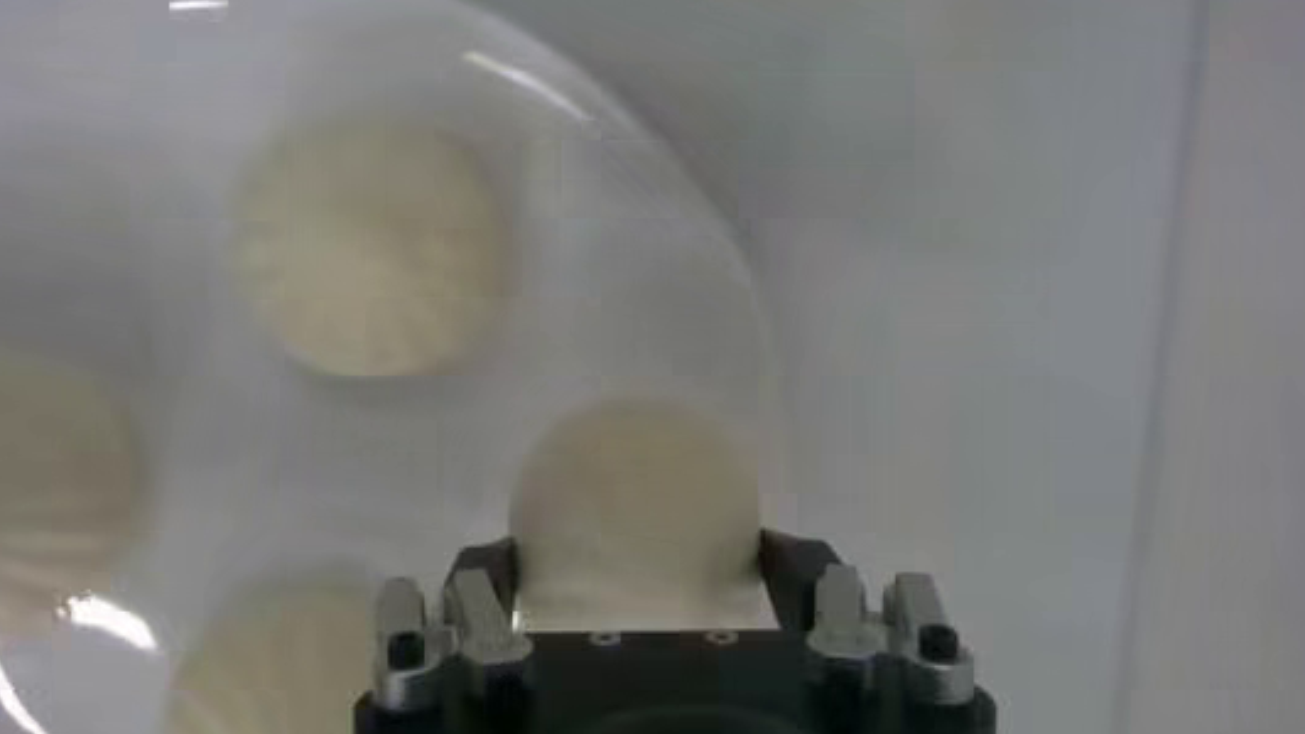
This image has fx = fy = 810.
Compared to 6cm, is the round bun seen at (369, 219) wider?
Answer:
yep
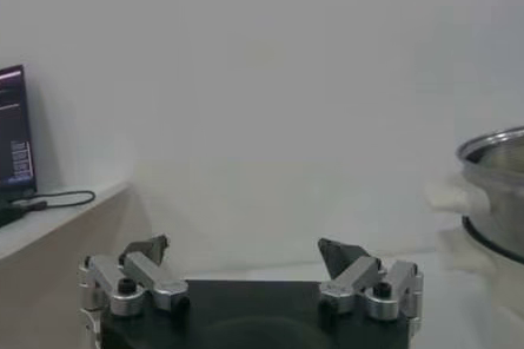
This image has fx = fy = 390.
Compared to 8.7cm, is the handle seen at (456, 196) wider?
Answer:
nope
